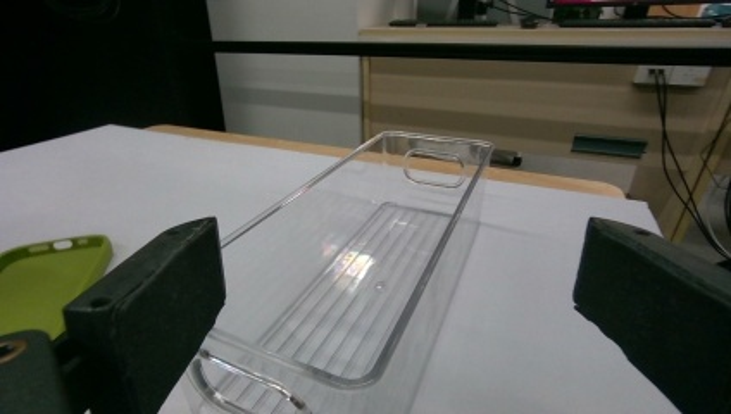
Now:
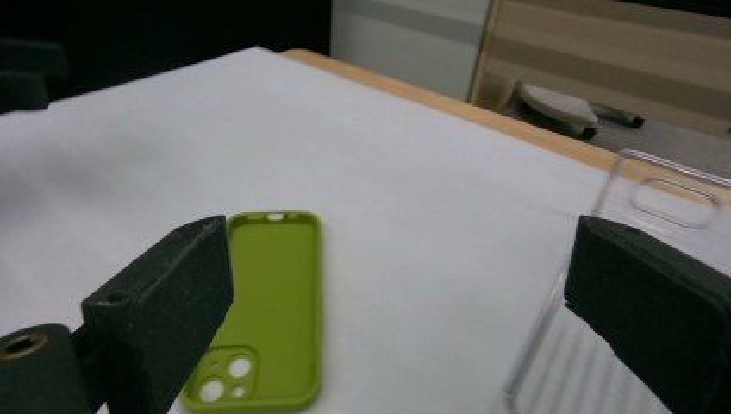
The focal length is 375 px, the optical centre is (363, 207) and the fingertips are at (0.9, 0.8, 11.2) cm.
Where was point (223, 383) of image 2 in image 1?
out of view
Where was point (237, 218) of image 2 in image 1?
[13, 251]
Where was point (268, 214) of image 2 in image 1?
[53, 243]
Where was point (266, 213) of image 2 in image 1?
[51, 242]
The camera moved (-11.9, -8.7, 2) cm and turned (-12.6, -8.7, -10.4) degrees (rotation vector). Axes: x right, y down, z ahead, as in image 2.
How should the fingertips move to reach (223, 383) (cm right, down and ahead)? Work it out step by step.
Match in image 1: out of view, so can't triangulate
Estimated depth ≈ 21.1 cm
Right of the camera ≈ -8.0 cm
Down from the camera ≈ 10.0 cm
Offset = (right, down, depth) - fingertips = (-8.0, 10.0, 21.1) - (0.9, 0.8, 11.2) = (-8.9, 9.2, 9.9) cm
Between the fingers? no
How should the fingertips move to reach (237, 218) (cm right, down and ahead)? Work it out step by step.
Match in image 1: (13, 251)
Lens distortion: small
Without the rotation = (13, 251) rotated by (12.6, 8.7, 10.4) degrees = (108, 115)
Parallax in x = 108 - 237 = -129 px
Pixels from centre = 108 - 363 = -255 px
Depth = (focal length × move right - pixels from centre × move ahead) / parallax = (375 × (-11.9) - (-255) × 2) / (-129) = (-4462.5 - (-510)) / (-129) = -3952.5 / (-129) = 30.6 cm
Right of the camera = (x - centre x) × depth / focal length = (237 - 363) × 30.6 / 375 = -10.3 cm
Down from the camera = (y - centre y) × depth / focal length = (218 - 207) × 30.6 / 375 = 0.9 cm
Offset = (right, down, depth) - fingertips = (-10.3, 0.9, 30.6) - (0.9, 0.8, 11.2) = (-11.2, 0.1, 19.4) cm
Between the fingers? no
